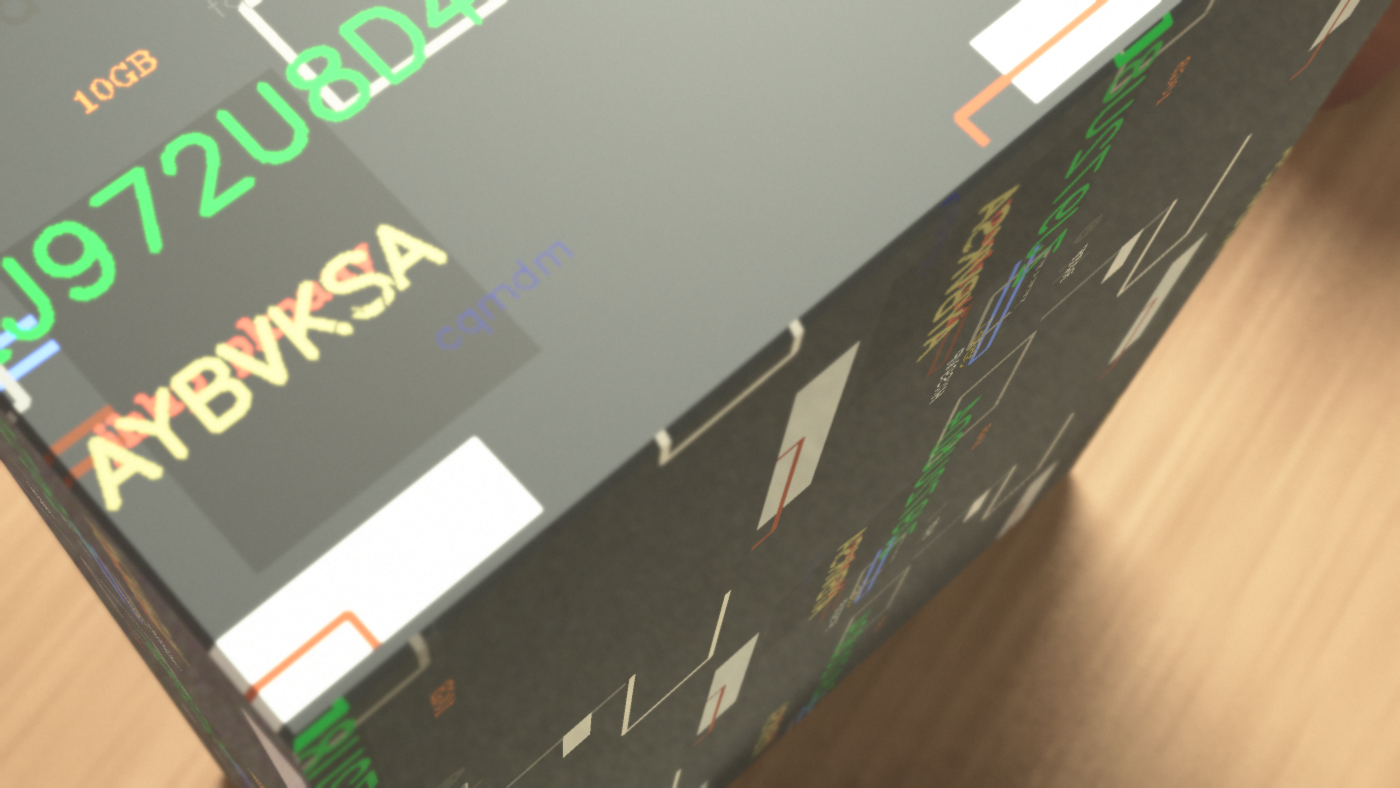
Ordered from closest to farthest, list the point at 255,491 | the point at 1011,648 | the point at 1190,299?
the point at 255,491
the point at 1011,648
the point at 1190,299

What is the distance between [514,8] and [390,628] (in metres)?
0.05

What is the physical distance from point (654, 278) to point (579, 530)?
2.0 cm

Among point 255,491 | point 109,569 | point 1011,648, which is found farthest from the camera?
point 1011,648

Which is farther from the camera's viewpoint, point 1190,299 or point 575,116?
point 1190,299

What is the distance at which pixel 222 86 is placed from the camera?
0.488 ft

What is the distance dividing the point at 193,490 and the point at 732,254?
1.69 inches

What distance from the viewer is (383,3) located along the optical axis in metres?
0.15

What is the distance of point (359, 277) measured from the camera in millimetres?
143

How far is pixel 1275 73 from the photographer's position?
211mm

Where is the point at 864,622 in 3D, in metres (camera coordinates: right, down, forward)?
(0.026, 0.037, 0.312)

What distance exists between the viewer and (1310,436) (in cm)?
38.3

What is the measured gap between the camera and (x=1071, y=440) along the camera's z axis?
1.102 feet

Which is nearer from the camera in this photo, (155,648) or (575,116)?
(575,116)

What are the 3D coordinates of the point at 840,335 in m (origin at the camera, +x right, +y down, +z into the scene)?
(0.011, -0.005, 0.155)

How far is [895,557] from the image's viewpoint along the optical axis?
281 mm

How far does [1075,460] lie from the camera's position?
1.204ft

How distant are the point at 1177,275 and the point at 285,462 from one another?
171 mm

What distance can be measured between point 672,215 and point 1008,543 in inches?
9.24

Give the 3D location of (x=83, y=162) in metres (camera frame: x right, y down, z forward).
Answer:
(-0.046, -0.017, 0.145)

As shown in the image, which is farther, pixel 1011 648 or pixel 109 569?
pixel 1011 648

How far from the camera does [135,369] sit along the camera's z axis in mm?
139

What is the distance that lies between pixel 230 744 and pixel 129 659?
0.14 metres
